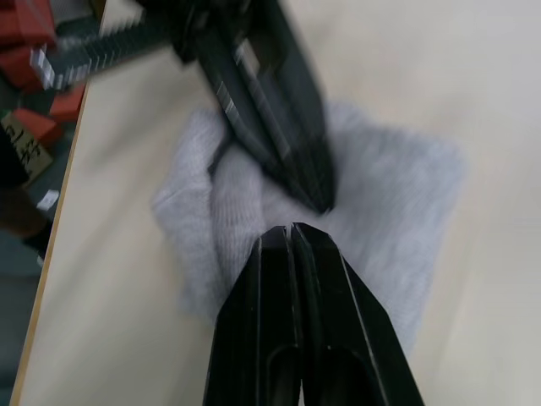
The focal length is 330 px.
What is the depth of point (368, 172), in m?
0.10
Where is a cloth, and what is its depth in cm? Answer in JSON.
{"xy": [399, 177], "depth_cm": 9.7}
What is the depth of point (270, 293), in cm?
6.4
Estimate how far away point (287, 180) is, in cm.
10.6
